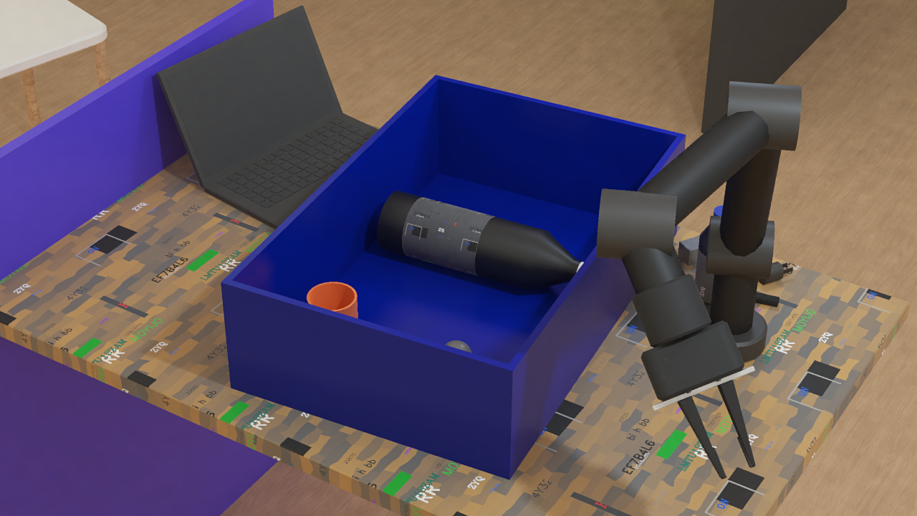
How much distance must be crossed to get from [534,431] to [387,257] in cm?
45.1

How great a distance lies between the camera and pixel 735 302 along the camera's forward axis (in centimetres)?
219.7

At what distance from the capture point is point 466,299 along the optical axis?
234.5 cm

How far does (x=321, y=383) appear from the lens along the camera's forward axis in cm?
210.5

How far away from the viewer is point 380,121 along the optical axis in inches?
169.22

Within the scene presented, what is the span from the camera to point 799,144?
4.21 meters

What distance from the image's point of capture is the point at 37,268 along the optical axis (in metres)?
2.41

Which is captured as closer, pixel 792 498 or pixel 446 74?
pixel 792 498

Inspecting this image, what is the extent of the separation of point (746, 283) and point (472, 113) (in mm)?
556

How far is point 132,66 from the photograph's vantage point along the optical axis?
4.54 metres

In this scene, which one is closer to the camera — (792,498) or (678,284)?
(678,284)

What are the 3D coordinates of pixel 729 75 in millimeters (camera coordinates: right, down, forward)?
(671, -451, 4141)

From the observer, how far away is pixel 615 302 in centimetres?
227.4

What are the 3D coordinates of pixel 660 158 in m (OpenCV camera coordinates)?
(0.292, -0.144, 2.419)

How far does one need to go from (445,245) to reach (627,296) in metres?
0.26

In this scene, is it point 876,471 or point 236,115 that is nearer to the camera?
point 236,115

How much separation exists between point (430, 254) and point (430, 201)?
0.08m
